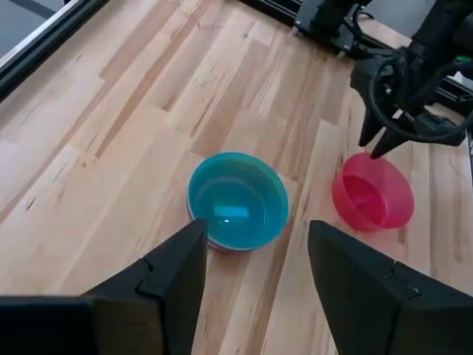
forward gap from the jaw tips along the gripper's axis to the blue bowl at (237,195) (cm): 28.9
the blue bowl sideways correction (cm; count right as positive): -0.7
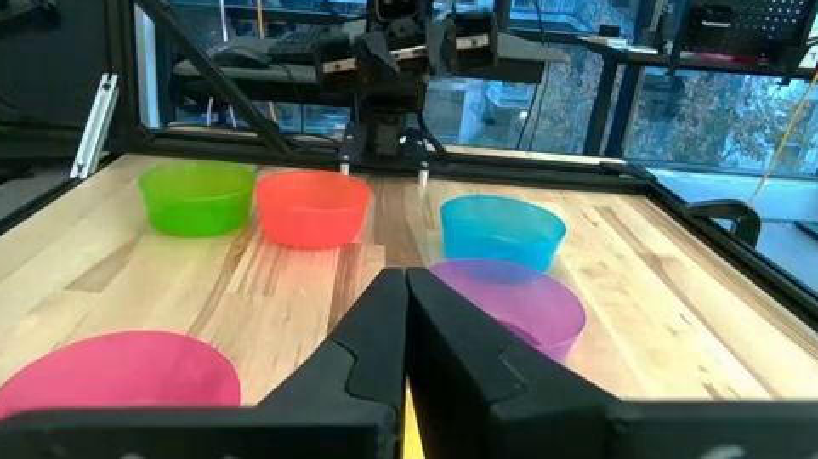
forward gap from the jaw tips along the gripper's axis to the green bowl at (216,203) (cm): 39.8
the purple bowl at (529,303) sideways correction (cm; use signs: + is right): 12.4
